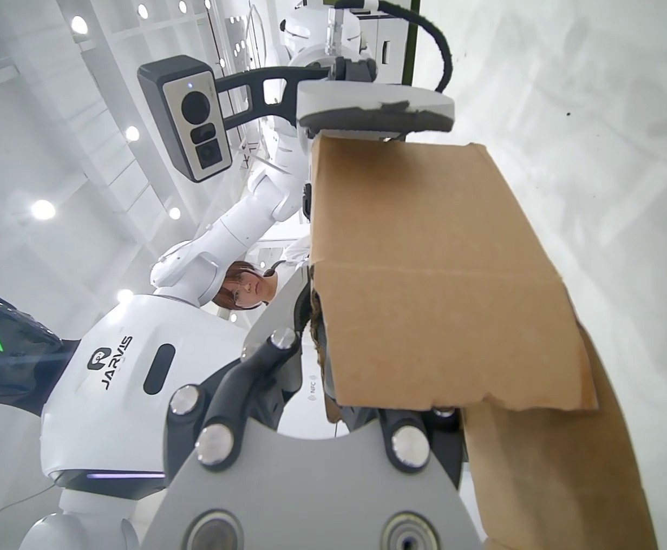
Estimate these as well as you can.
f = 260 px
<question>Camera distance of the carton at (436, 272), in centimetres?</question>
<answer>about 7.3 cm</answer>
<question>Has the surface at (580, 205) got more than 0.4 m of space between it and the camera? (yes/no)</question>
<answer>no</answer>
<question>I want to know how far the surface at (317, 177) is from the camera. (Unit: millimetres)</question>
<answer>about 98 mm</answer>
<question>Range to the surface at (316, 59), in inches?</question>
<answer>about 7.4 in</answer>
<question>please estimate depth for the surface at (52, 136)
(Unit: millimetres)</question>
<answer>about 2915 mm</answer>
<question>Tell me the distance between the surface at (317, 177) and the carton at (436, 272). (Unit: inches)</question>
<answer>about 2.2 in</answer>
